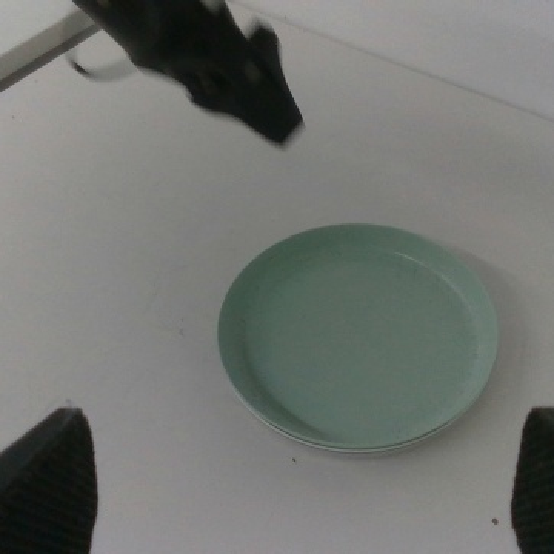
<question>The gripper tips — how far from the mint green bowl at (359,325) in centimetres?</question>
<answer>37.8</answer>
